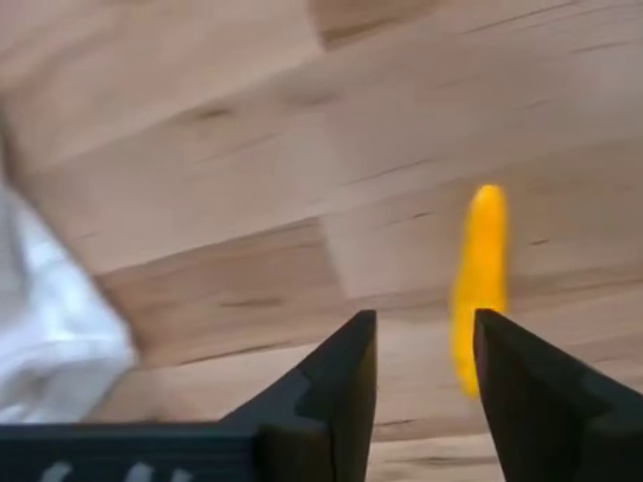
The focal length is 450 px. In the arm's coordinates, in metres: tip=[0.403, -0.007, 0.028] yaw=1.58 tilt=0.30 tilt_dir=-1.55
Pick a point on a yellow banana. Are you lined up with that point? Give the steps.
Yellow banana: pixel (478, 284)
Going straight down, the gripper lands at: (455, 276)
Gap right in the image ≈ 0.008 m
Gap up in the image ≈ 0.000 m
Image right, in the arm's axes = (cos(yaw), sin(yaw)) = (cos(1.58), sin(1.58)) = (-0.009, 1.000)
Image up, in the arm's axes = (-sin(yaw), cos(yaw)) = (-1.000, -0.009)
Move = gap right · image right + gap up · image up = 0.008 · (-0.009, 1.000) + 0.000 · (-1.000, -0.009) = (0.000, 0.008) m
Target = tip + move = (0.403, -0.007) + (0.000, 0.008) = (0.403, 0.001) m
Length of the move = √(0.000² + 0.008²) = 0.008 m
Lined up (within 0.02 m)? 0.008 < 0.02, so yes
